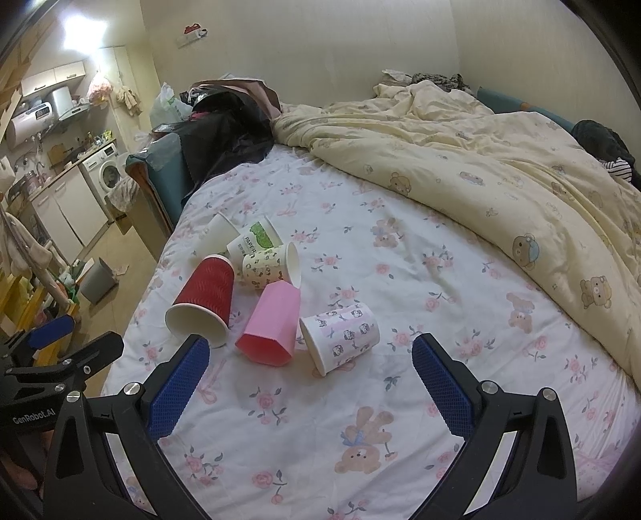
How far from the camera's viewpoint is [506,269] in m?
0.303

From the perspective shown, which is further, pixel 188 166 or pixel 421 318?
pixel 188 166

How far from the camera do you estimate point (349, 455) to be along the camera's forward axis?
0.191 m

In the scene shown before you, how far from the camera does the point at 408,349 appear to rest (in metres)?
0.273

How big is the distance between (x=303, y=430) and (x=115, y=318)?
134.4 cm

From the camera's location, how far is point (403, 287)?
344 mm

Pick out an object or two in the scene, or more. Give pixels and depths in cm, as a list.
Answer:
- floral-sheeted bed [361,248]: 41.9 cm
- rumpled cream duvet [481,160]: 44.9 cm

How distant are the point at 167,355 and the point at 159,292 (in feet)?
0.415

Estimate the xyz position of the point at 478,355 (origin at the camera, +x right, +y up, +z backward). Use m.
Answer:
(0.206, -0.110, -0.236)

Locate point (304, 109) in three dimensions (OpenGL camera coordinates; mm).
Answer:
(-28, 732, -982)

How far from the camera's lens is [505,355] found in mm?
220

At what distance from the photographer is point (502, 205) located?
31.6cm

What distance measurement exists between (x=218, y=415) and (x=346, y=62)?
1759 mm

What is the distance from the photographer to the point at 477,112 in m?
0.756

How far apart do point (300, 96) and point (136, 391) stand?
171.0 cm

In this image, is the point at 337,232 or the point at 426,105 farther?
the point at 426,105

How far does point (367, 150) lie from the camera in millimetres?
547

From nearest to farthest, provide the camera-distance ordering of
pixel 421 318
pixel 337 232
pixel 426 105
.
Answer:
1. pixel 421 318
2. pixel 337 232
3. pixel 426 105
